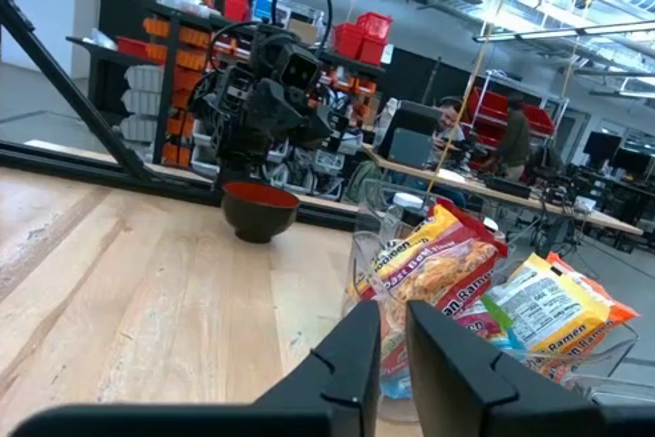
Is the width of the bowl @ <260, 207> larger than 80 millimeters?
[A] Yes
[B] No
A
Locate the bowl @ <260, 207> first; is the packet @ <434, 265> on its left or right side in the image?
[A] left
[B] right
B
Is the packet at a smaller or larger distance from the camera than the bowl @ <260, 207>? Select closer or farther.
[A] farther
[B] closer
B
